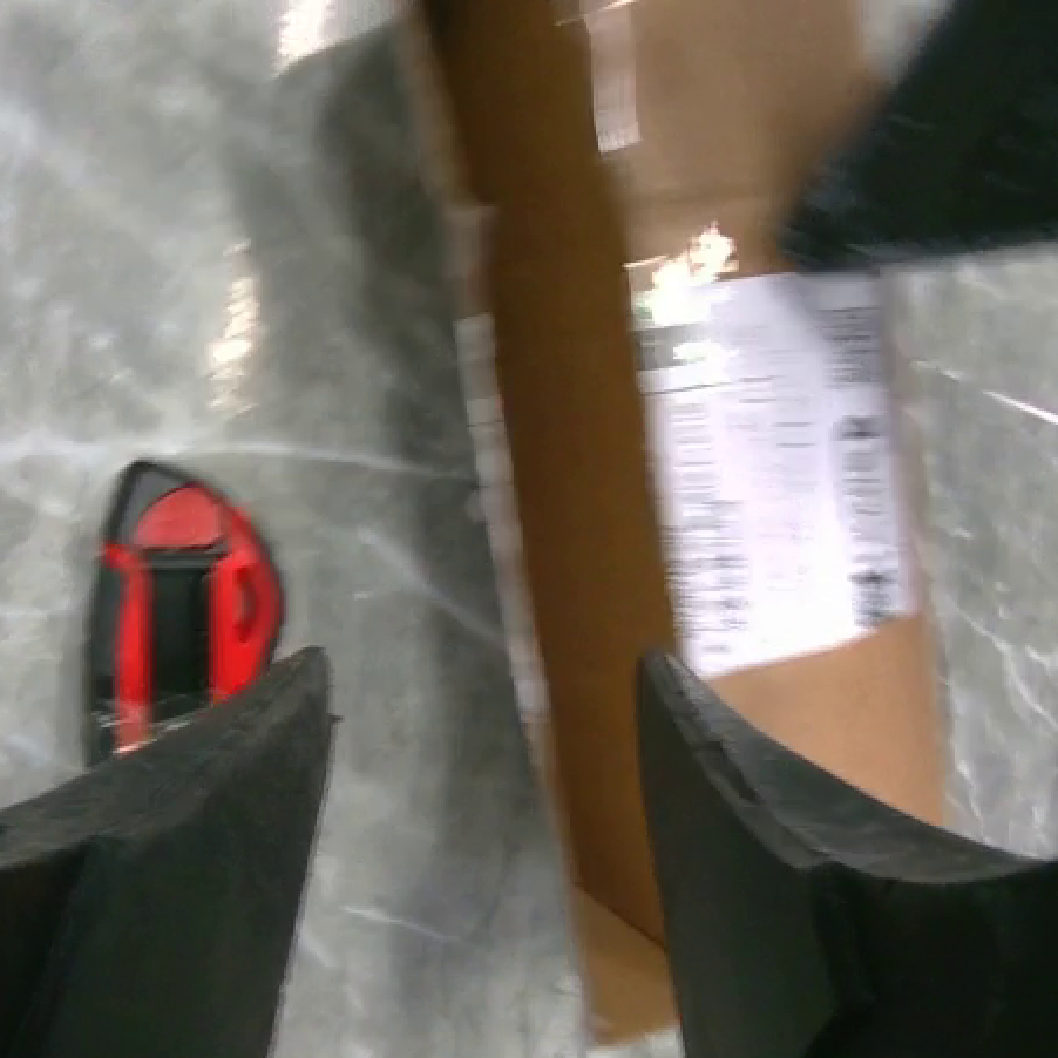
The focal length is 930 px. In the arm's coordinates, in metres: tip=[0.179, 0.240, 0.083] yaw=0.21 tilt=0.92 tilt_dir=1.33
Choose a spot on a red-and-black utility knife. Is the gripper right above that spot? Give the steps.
Red-and-black utility knife: pixel (191, 604)
Going straight down, the gripper lands at: (325, 613)
Error right in the picture: about -0.033 m
Error up in the picture: about 0.006 m
Picture right, in the arm's axes = (cos(yaw), sin(yaw)) = (cos(0.21), sin(0.21)) = (0.978, 0.208)
Picture up, in the arm's axes = (-sin(yaw), cos(yaw)) = (-0.208, 0.978)
Move = error right * picture right + error up * picture up = -0.033 * (0.978, 0.208) + 0.006 * (-0.208, 0.978) = (-0.034, -0.001) m
Goal = tip + move = (0.179, 0.240) + (-0.034, -0.001) = (0.145, 0.239) m
Distance to move = sqrt((-0.034)^2 + (-0.001)^2) = 0.034 m
Lined up (within 0.02 m)? 0.034 >= 0.02, so no
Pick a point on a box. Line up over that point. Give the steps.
Box: pixel (716, 99)
Going straight down, the gripper lands at: (325, 613)
Error right in the picture: about 0.052 m
Error up in the picture: about 0.103 m
Picture right, in the arm's axes = (cos(yaw), sin(yaw)) = (cos(0.21), sin(0.21)) = (0.978, 0.208)
Picture up, in the arm's axes = (-sin(yaw), cos(yaw)) = (-0.208, 0.978)
Move = error right * picture right + error up * picture up = 0.052 * (0.978, 0.208) + 0.103 * (-0.208, 0.978) = (0.029, 0.112) m
Goal = tip + move = (0.179, 0.240) + (0.029, 0.112) = (0.208, 0.352) m
Distance to move = sqrt(0.029^2 + 0.112^2) = 0.116 m
Lined up already (within 0.02 m)? 0.116 >= 0.02, so no
